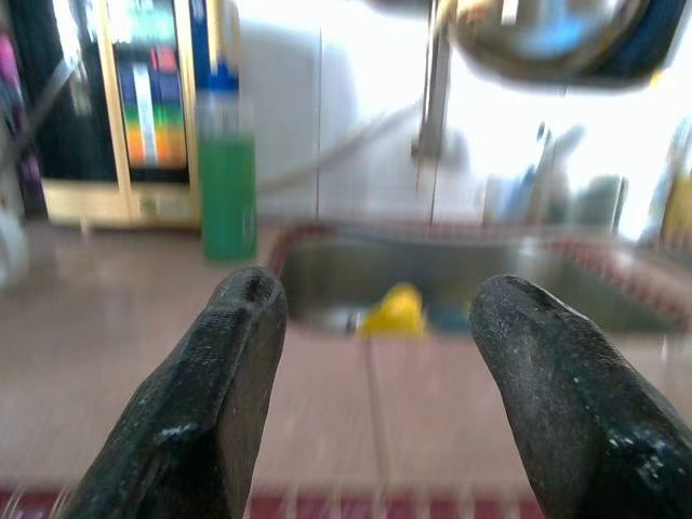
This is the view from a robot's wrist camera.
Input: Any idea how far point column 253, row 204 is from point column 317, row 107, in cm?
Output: 26.3 cm
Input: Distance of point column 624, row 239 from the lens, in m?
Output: 0.645 m
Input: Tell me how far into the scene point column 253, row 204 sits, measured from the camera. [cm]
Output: 46.9 cm
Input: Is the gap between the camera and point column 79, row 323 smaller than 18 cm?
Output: No
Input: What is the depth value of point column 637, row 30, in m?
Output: 0.592 m
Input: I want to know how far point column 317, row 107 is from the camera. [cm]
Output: 66.1 cm
